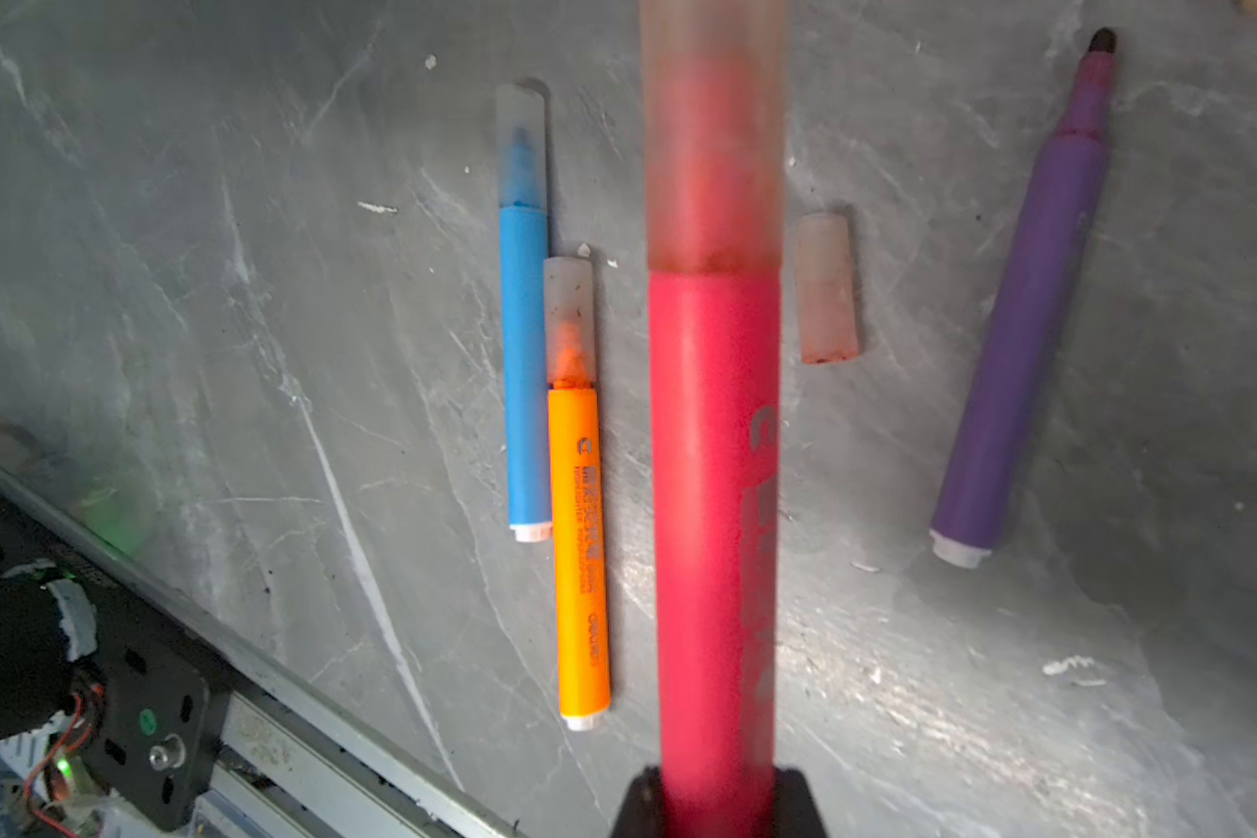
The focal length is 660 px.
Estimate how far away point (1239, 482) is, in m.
0.15
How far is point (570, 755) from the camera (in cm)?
21.7
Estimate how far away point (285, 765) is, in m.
0.26
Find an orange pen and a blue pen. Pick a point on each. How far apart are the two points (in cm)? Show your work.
Orange pen: pixel (566, 269), depth ~ 20.1 cm
Blue pen: pixel (521, 106), depth ~ 21.5 cm
Gap across the image ~ 5.7 cm
Depth gap = 21.5 - 20.1 = 1.4 cm
Distance = sqrt(gap across the image**2 + depth gap**2) = sqrt(5.7**2 + 1.4**2) = 5.9 cm
